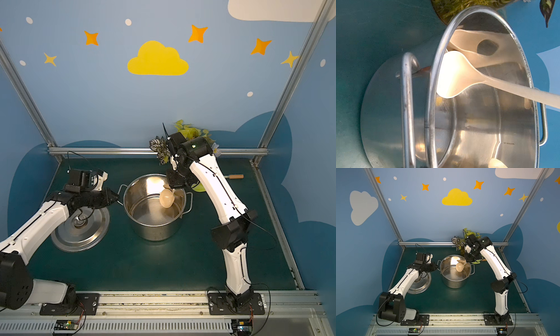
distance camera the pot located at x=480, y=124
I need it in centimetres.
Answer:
35.2 cm
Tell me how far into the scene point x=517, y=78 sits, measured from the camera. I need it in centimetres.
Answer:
29.1 cm
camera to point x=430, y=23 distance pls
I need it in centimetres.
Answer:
35.4 cm
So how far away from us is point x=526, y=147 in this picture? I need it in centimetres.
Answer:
30.2 cm
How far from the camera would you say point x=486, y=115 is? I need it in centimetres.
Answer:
34.6 cm
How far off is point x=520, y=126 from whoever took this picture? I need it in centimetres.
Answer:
31.1 cm
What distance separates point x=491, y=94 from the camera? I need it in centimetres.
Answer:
33.8 cm
